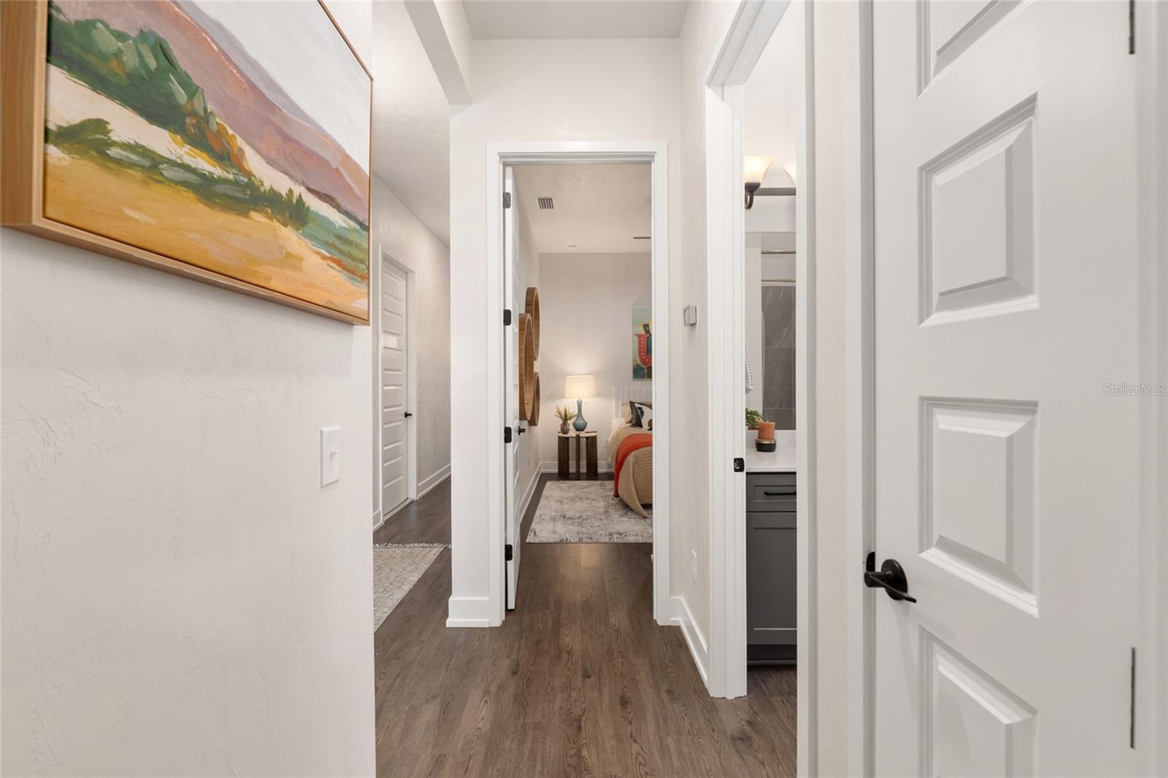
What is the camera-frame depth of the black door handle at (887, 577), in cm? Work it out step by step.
Opposite edges: (863, 575), (916, 600)
Real size parallel to the image plane ≈ 9.1 cm
Size in pixels = √((916 - 863)² + (600 - 575)²) = 59 px
Focal length ≈ 490 px
Depth = focal length × real size / size in pixels = 490 × 9.1 / 59 = 75.6 cm
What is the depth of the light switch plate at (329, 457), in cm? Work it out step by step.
Opposite edges: (330, 427), (330, 485)
Real size parallel to the image plane ≈ 11.9 cm
Size in pixels = 485 - 427 = 58 px
Depth = focal length × real size / size in pixels = 490 × 11.9 / 58 = 100.5 cm
